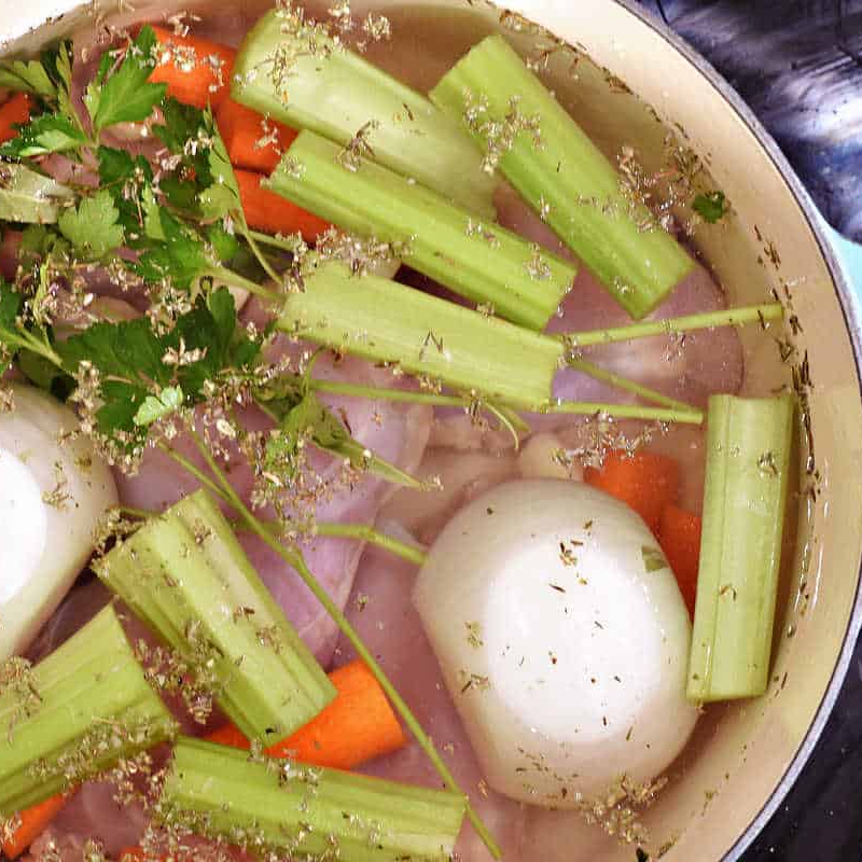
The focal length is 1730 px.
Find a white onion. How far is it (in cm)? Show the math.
Location: (558, 640)
Edge pixels: (506, 485), (607, 790)
Size in the image = sqrt((607 - 506)^2 + (790 - 485)^2) = 321 px
True size: about 8.0 cm
Depth = focal length * true size / size in the image = 1730 * 8.0 / 321 = 43.1 cm
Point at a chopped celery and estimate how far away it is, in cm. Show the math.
Location: (740, 545)
Edge pixels: (725, 698), (753, 399)
Size in the image = sqrt((753 - 725)^2 + (698 - 399)^2) = 300 px
True size: about 7.6 cm
Depth = focal length * true size / size in the image = 1730 * 7.6 / 300 = 43.8 cm
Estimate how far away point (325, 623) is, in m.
0.45
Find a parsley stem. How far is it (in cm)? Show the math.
Location: (678, 325)
Edge pixels: (557, 336), (784, 310)
Size in the image = sqrt((784 - 557)^2 + (336 - 310)^2) = 228 px
True size: about 5.9 cm
Depth = focal length * true size / size in the image = 1730 * 5.9 / 228 = 44.8 cm
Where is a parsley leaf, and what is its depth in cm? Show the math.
Location: (148, 367)
Edge pixels: (99, 388), (244, 331)
Size in the image = sqrt((244 - 99)^2 + (388 - 331)^2) = 156 px
True size: about 3.7 cm
Depth = focal length * true size / size in the image = 1730 * 3.7 / 156 = 41.0 cm
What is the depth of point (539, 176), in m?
0.44
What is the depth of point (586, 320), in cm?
45.0
